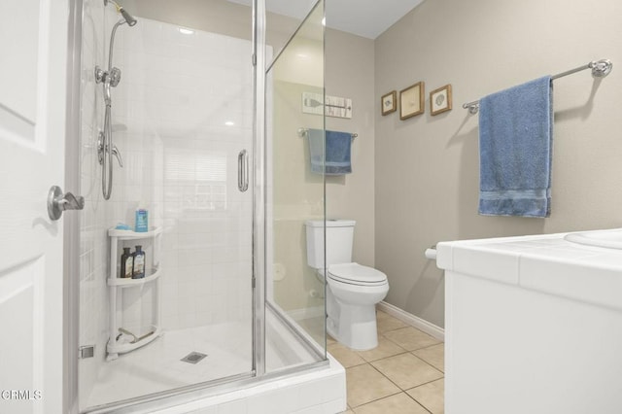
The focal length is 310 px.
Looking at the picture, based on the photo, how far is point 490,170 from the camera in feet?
5.53

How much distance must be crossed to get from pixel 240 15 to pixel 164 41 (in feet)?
1.72

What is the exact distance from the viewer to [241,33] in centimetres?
213

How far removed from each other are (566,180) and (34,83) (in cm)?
197

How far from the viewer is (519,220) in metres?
1.64

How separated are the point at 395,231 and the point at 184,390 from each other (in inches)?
72.4

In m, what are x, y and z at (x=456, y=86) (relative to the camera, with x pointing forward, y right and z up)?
(2.00, 0.93, 0.77)

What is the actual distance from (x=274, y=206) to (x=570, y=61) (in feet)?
5.13

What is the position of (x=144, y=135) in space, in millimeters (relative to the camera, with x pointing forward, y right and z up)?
(1972, -1050, 450)

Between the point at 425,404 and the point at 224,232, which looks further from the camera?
the point at 224,232

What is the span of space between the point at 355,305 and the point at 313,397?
0.73 meters

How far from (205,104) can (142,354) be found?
158cm

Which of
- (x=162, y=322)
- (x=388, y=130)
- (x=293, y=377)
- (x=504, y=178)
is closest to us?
(x=293, y=377)

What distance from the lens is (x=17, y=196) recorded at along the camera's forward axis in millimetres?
597

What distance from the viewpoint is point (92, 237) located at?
1440mm

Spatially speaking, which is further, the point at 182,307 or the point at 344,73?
the point at 344,73

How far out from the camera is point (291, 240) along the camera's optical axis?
177 cm

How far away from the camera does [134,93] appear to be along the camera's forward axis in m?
1.93

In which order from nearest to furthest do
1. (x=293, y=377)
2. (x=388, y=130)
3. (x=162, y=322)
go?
(x=293, y=377) → (x=162, y=322) → (x=388, y=130)

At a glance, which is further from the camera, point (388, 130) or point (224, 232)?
point (388, 130)

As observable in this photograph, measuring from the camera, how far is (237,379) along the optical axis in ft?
4.10

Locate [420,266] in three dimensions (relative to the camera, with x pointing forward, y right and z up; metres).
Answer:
(2.27, 0.79, -0.43)

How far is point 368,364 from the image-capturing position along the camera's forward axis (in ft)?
5.83
